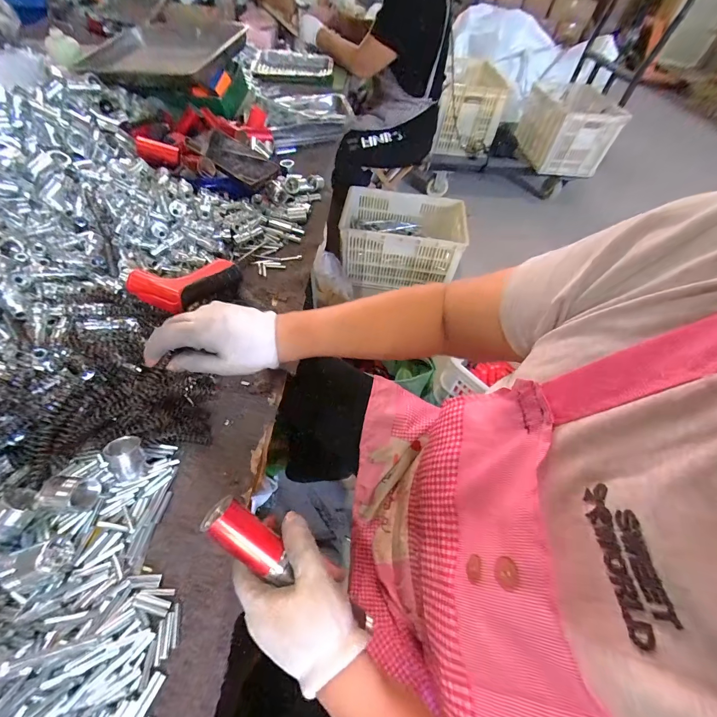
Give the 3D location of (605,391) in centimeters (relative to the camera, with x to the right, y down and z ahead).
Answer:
(14.6, 2.0, 18.9)

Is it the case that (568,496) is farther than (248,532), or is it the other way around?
(248,532)

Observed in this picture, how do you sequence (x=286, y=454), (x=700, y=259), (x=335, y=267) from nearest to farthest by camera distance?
1. (x=700, y=259)
2. (x=286, y=454)
3. (x=335, y=267)

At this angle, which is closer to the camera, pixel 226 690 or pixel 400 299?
pixel 400 299

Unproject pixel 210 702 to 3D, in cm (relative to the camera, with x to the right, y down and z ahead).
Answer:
(-11.1, 25.8, 24.1)

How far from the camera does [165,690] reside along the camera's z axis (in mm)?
236

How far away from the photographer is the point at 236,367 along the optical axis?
311 mm

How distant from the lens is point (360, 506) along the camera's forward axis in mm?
517

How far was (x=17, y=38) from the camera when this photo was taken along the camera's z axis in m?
1.111

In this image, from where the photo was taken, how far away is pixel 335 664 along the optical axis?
0.215 meters

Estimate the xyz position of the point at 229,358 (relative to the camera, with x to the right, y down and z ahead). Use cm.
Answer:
(-12.1, 0.0, 30.1)

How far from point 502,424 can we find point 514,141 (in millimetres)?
1955

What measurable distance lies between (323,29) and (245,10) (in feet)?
1.338

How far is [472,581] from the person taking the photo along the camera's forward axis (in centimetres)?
20.7

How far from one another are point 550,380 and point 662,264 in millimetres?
88

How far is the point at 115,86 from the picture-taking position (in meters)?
0.711

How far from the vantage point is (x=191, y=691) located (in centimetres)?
23.8

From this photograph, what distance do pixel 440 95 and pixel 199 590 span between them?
5.677ft

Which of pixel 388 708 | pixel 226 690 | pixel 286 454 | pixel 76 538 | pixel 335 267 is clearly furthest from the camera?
pixel 335 267

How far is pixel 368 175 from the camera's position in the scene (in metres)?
1.522

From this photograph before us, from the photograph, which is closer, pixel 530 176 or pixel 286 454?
pixel 286 454

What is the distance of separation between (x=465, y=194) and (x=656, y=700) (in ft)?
6.863

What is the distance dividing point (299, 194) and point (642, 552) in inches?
26.71
